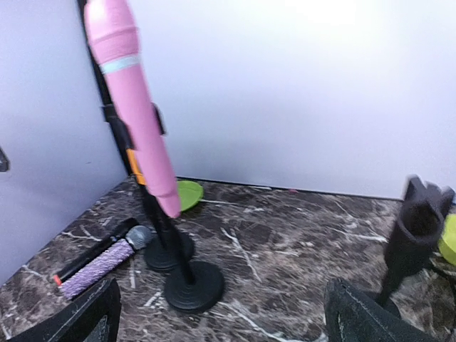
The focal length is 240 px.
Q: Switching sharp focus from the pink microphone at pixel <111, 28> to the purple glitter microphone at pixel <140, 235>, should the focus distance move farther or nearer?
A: farther
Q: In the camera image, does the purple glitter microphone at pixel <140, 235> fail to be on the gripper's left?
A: no
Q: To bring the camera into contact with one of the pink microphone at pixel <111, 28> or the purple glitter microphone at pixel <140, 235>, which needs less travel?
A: the pink microphone
